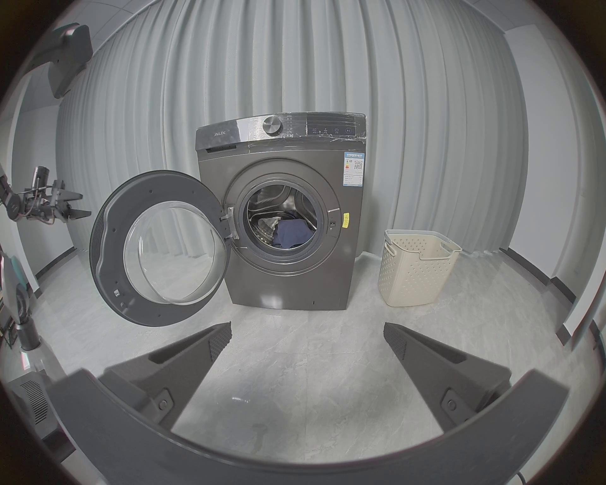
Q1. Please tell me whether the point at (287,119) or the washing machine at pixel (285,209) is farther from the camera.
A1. The washing machine at pixel (285,209)

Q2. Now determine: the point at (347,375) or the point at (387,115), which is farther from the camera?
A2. The point at (387,115)

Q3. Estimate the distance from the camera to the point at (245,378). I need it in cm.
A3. Approx. 48.2 centimeters

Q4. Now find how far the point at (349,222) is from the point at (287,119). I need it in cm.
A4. Approx. 40.3 centimeters

